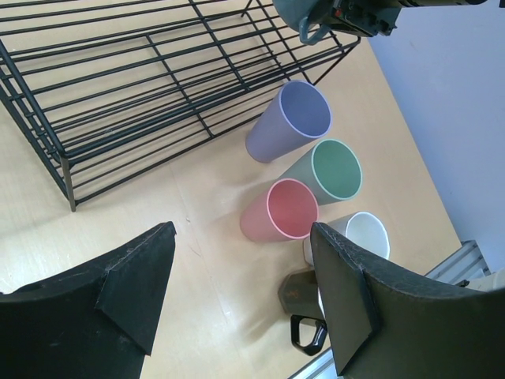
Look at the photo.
If the gripper swept sideways toward the green cup located at (328, 169), which of its sides, left or right, would the gripper reach first, as seen from the camera?

left

From the wrist camera's view, on which side of the gripper, right or left, could another object sit while sharing the pink cup located at (282, 213)'s side?

right

